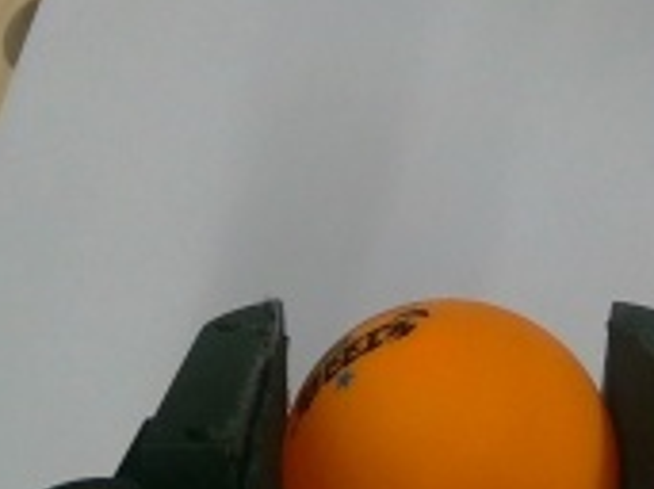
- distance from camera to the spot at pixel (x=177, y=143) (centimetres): 38.4
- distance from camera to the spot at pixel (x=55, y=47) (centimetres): 42.8
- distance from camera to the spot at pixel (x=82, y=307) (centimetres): 36.8
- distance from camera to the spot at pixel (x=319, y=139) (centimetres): 36.2
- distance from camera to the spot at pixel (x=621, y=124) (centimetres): 32.2
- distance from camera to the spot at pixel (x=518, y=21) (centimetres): 35.2
